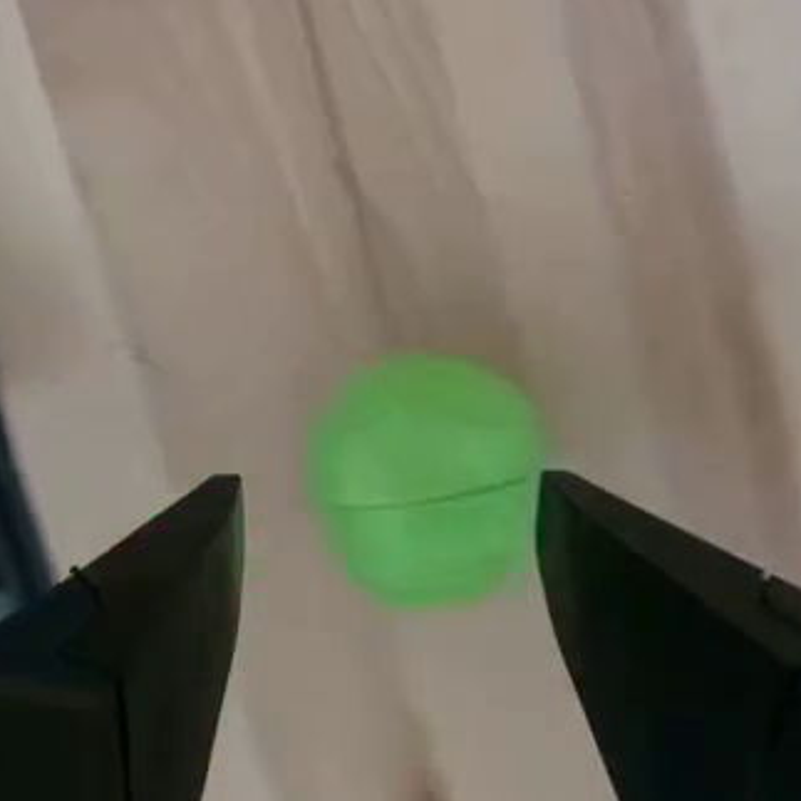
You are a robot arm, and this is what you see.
Operator: Teleop check — nudging the hand 5.4 cm forward, would it still be short of the bright green ball?
A. Yes B. No
Robot: B
Operator: How far should the hand move laterally to line up with the bright green ball?
Robot: right: 1.0 cm
